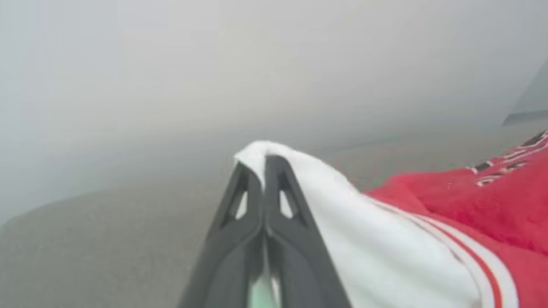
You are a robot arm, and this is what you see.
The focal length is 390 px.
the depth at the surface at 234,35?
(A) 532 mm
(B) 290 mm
A
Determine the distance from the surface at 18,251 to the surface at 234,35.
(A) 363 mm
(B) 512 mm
A
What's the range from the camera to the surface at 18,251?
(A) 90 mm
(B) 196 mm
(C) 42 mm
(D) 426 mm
D
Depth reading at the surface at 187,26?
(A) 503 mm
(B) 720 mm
A
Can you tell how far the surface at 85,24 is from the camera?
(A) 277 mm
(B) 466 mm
B
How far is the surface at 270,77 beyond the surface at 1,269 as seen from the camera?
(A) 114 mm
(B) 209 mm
B
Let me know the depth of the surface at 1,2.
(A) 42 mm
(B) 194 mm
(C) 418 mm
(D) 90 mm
C
